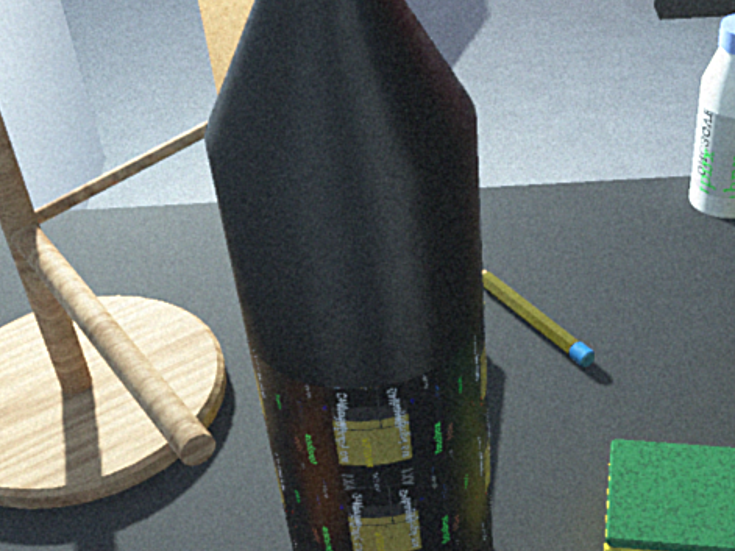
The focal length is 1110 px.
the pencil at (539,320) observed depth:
618 millimeters
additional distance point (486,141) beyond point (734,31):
1669 millimeters
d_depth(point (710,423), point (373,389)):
179 millimeters
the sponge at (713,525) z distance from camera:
455 millimeters
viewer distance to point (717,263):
659 millimeters
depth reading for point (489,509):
461 millimeters
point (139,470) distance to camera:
555 millimeters
